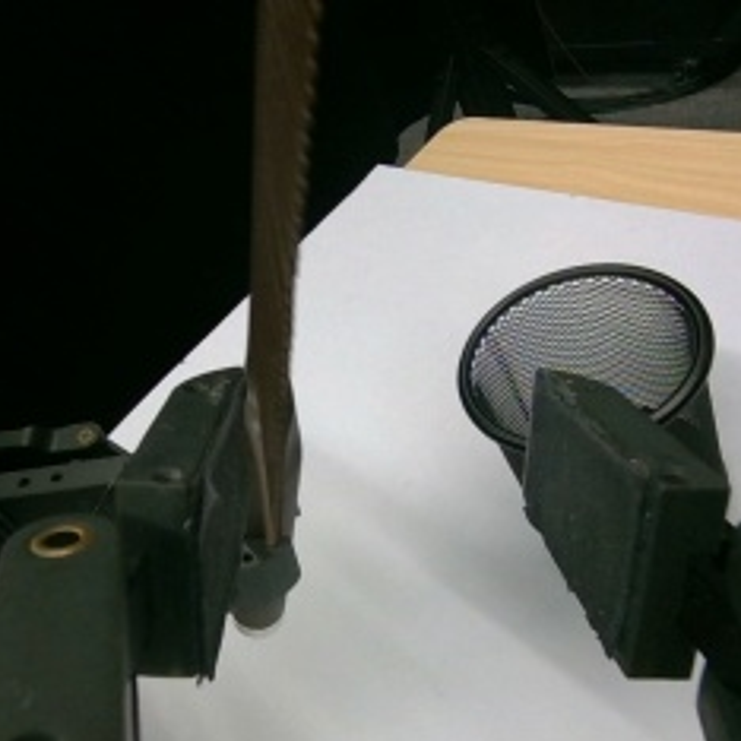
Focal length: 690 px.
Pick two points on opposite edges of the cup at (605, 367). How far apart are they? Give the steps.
Real size ≈ 8.6 cm
Opposite edges: (459, 379), (711, 359)
Size in pixels = sqrt((711 - 459)^2 + (379 - 359)^2) = 253 px
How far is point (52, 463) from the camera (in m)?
0.211
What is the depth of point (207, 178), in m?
1.158
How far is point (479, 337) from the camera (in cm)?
27.9
